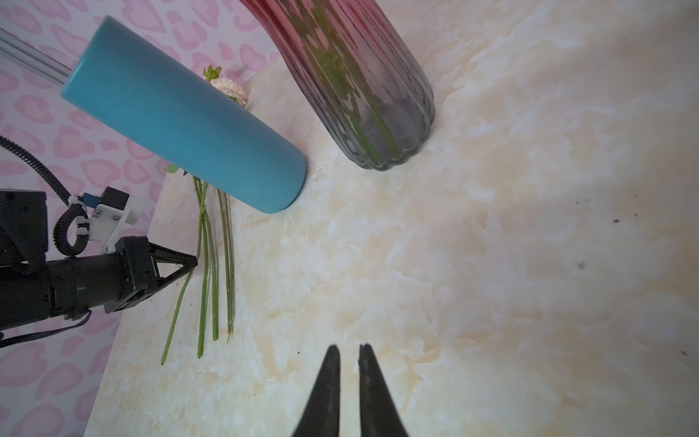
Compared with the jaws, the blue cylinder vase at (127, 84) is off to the left.
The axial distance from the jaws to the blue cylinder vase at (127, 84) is 15.3 cm.
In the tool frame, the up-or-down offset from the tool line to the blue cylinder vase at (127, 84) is 9.0 cm up.
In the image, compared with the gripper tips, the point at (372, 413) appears lower.
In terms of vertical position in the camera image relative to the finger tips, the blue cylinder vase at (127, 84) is further up.
